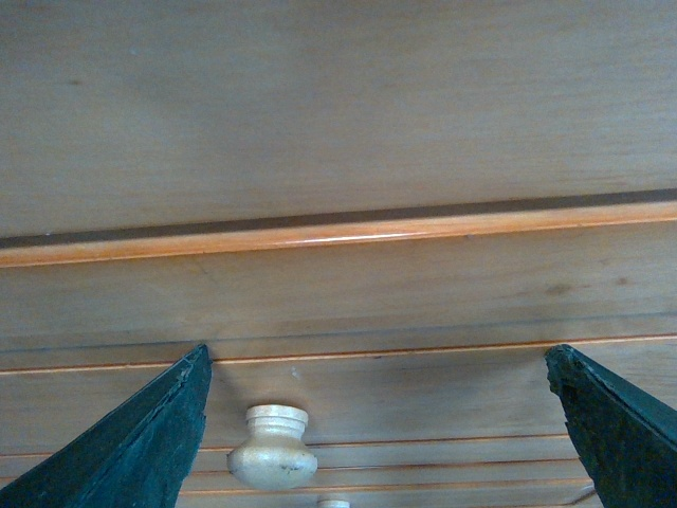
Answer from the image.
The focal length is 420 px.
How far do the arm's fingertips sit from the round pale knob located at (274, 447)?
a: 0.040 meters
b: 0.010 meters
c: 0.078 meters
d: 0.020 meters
a
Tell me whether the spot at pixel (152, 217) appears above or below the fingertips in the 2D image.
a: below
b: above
b
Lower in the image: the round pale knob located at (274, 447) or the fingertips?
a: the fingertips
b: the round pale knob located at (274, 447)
b
